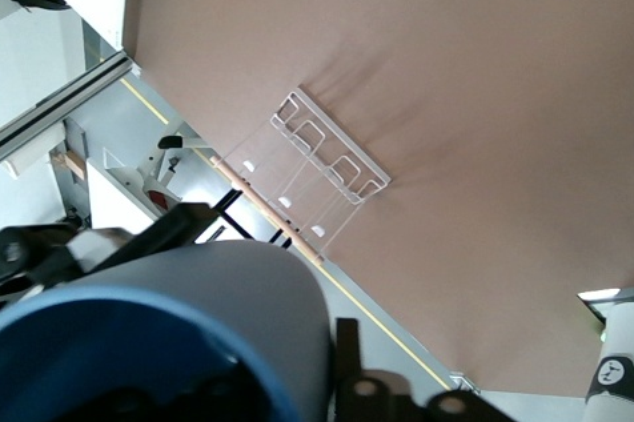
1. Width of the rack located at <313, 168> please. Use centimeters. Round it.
roughly 23 centimeters
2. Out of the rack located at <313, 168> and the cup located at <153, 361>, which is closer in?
It's the cup.
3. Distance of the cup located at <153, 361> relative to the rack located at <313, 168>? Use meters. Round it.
Just about 0.79 meters.
